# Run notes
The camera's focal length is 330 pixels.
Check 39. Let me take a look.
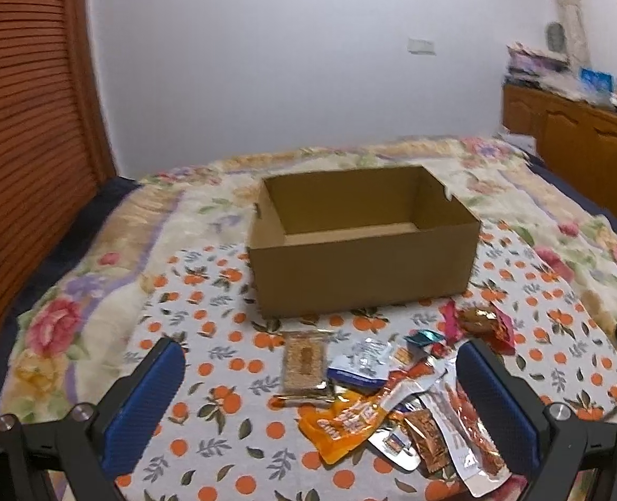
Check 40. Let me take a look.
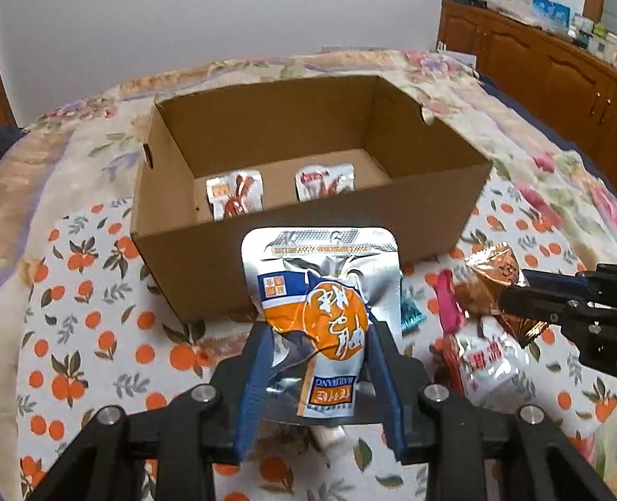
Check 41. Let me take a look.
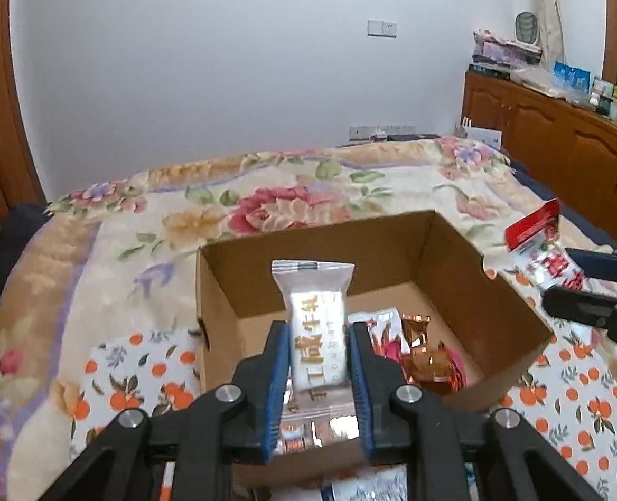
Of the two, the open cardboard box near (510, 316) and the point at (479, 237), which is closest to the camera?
open cardboard box near (510, 316)
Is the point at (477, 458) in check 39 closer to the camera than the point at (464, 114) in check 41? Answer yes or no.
Yes.
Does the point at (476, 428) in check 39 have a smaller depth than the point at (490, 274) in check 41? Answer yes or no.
Yes.
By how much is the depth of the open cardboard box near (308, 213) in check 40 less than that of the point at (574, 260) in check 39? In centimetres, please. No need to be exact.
28
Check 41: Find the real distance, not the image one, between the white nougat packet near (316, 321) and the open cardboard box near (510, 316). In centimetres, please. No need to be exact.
28
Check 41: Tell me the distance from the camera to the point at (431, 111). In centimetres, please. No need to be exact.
176
